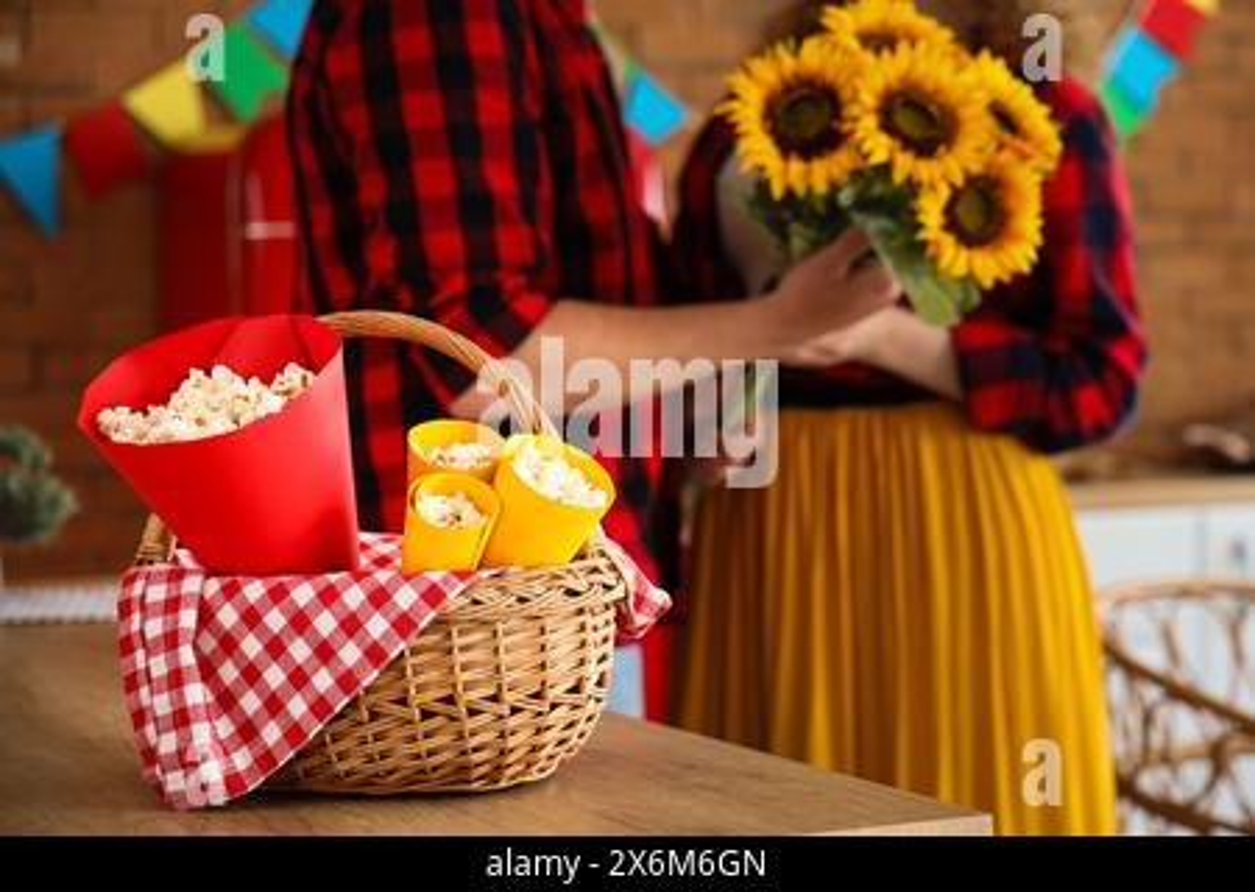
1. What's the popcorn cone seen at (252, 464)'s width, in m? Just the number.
0.165
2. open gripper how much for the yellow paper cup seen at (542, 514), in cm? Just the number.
7.5
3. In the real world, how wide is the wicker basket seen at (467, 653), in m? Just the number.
0.337
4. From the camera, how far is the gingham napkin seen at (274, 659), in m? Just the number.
2.088
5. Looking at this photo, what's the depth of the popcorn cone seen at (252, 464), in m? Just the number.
2.052
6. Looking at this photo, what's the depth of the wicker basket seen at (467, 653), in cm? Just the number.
208.4
